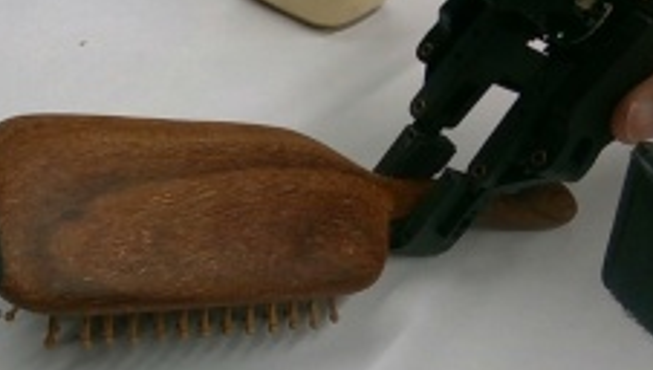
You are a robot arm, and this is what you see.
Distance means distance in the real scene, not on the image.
The distance of the point at (353,258) from the point at (452,85) is about 0.080 m.
The distance of the point at (267,290) from the point at (342,229) is about 0.034 m.
The distance of the point at (206,215) from the point at (593,362) is about 0.152 m.
The distance between the camera and the point at (206,215) comes out to 0.183 m.
From the viewpoint of this photo, the point at (342,229) is 0.203 m away.
The depth of the point at (593,362) is 0.236 m.
The camera is separated from the point at (13,354) by 0.185 m.
